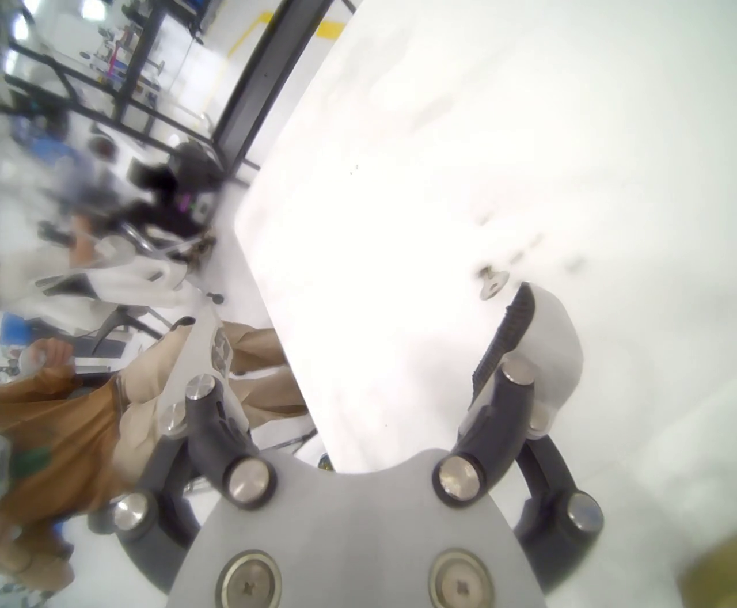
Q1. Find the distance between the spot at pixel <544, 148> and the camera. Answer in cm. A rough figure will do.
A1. 16cm.

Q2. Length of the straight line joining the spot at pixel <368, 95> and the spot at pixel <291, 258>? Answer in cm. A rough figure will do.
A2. 18cm.

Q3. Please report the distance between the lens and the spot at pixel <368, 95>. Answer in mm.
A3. 269mm.

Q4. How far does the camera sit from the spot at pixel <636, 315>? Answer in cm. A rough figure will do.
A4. 12cm.

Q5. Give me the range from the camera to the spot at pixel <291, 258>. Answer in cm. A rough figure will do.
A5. 31cm.

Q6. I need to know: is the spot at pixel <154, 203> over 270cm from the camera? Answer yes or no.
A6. No.

